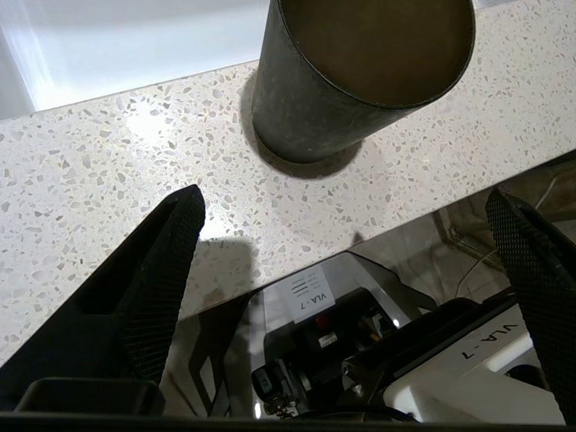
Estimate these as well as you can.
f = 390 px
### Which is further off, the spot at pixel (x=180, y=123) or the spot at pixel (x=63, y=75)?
That's the spot at pixel (x=63, y=75).

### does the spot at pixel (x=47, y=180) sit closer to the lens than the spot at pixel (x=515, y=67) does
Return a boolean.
True

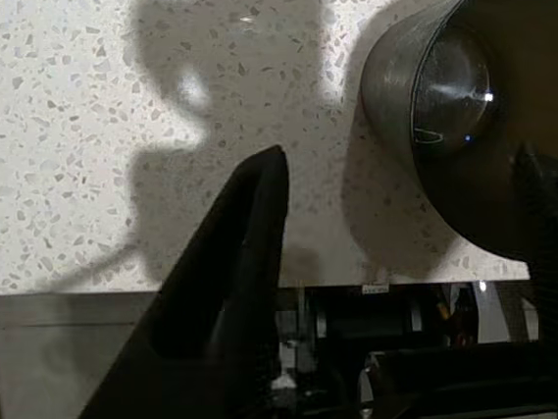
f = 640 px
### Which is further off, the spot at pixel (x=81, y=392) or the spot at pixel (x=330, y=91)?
That's the spot at pixel (x=81, y=392).

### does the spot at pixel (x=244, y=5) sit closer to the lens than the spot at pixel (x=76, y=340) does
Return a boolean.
True

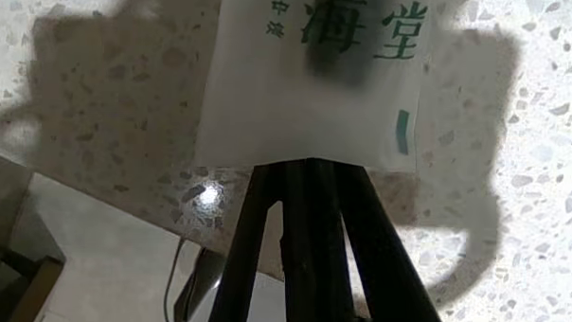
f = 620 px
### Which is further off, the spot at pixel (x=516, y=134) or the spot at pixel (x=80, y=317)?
That's the spot at pixel (x=80, y=317).

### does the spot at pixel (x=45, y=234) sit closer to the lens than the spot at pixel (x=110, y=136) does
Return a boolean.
False

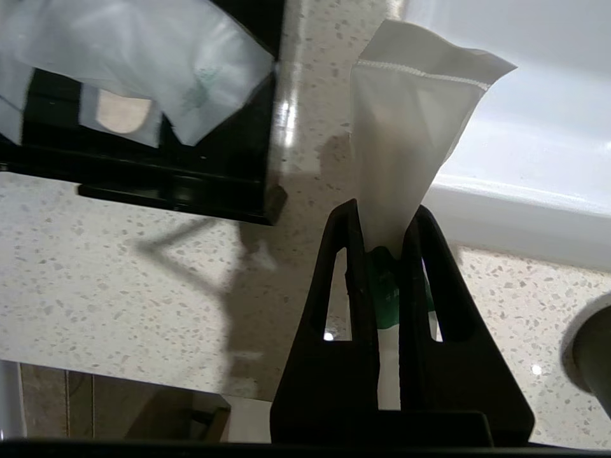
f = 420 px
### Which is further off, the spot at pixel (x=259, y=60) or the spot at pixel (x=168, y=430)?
That's the spot at pixel (x=168, y=430).

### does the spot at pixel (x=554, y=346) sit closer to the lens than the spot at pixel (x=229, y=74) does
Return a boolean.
False

